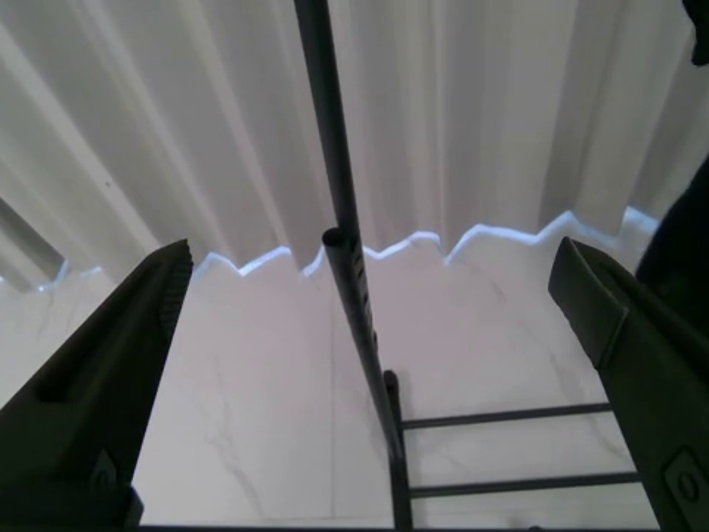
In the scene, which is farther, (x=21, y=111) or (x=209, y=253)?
(x=209, y=253)

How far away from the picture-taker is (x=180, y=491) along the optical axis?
103.0 centimetres

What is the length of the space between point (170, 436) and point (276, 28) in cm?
92.0

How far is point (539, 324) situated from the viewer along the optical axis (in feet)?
3.815

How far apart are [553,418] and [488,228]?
51.8 cm

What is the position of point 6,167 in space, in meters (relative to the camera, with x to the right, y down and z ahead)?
(-0.824, -0.233, 1.091)

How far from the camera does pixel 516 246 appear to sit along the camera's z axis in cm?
130.1

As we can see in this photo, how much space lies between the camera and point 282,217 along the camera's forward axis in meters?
1.234

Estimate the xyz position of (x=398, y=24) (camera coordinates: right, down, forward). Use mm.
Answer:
(80, -450, 896)

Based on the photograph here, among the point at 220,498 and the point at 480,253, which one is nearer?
the point at 220,498

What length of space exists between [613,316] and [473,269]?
1106 millimetres

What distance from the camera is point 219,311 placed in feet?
4.267

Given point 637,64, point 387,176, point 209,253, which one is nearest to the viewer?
point 637,64

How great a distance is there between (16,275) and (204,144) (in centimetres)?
80.8

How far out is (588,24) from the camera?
0.899 meters

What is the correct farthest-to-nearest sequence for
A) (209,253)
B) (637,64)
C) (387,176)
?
1. (209,253)
2. (387,176)
3. (637,64)

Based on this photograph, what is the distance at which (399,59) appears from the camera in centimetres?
95.2

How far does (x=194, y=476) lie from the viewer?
3.434ft

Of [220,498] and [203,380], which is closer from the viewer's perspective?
[220,498]

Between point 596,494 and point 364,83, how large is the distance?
3.047 ft

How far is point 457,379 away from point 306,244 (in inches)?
20.90

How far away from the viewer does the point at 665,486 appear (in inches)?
6.13

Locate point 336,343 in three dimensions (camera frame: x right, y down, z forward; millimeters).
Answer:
(-48, 195, 1205)
